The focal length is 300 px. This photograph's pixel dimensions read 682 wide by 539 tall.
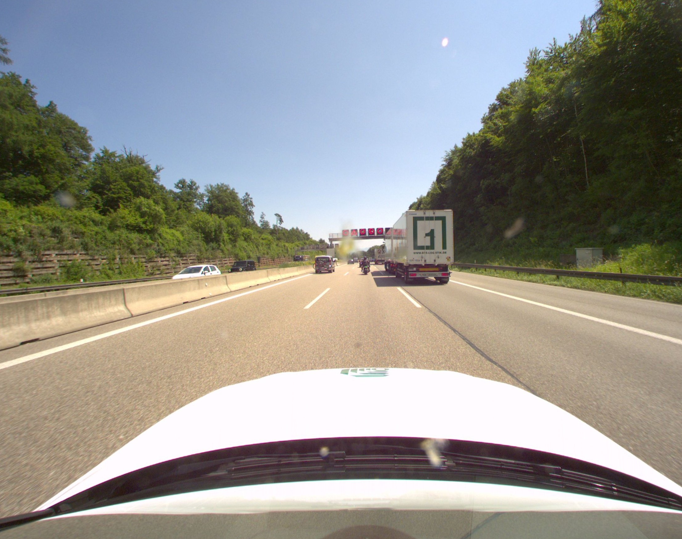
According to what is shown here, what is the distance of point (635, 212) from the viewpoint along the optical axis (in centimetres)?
1756

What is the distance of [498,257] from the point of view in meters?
28.2

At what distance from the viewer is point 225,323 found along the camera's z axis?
23.9 ft

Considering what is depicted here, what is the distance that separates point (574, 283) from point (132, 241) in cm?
4700

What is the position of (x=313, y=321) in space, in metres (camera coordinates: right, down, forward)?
(-0.62, 1.21, 7.26)

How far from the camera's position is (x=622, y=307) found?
7.81 m

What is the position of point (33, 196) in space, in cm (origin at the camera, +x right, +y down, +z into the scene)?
(-4618, -1106, 4815)

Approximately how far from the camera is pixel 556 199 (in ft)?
101

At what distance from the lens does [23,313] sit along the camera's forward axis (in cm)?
624

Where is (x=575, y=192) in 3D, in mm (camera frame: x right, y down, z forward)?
(22083, -7112, 26402)

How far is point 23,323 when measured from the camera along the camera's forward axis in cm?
623

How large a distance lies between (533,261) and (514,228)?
52.1ft

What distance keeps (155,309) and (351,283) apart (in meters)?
10.1

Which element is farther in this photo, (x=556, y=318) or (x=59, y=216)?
(x=59, y=216)

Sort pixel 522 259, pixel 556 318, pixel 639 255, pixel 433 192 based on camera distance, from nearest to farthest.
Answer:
pixel 556 318 < pixel 639 255 < pixel 522 259 < pixel 433 192

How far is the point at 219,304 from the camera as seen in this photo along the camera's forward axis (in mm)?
10518

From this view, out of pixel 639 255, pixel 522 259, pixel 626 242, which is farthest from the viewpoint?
pixel 522 259

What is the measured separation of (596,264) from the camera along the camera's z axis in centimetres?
1556

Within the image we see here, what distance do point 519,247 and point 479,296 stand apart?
19.4m

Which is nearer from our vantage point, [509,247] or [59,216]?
[509,247]

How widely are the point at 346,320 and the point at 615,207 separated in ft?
82.0

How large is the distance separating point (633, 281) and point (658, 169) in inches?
727

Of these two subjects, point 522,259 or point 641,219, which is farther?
point 522,259
